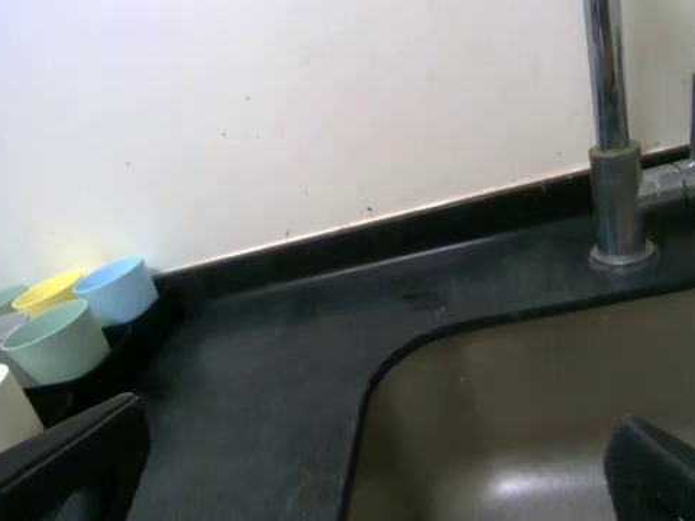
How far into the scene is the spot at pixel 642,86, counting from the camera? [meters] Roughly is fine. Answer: 0.44m.
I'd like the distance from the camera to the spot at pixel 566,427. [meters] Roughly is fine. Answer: 0.43m.
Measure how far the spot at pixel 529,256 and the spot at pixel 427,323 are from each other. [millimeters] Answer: 130mm.
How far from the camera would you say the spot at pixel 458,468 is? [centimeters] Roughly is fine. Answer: 45cm.
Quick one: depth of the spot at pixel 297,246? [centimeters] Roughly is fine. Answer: 55cm.
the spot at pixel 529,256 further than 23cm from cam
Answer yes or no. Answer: Yes.
